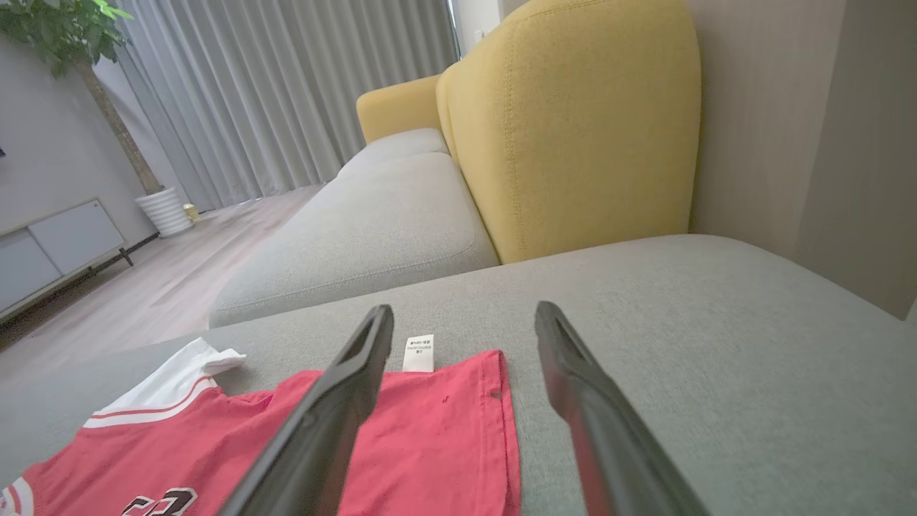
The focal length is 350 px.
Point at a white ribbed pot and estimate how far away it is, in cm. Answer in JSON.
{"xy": [164, 212], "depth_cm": 293.7}
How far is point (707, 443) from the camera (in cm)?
20.9
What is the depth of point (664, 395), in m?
0.242
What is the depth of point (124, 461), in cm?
27.8
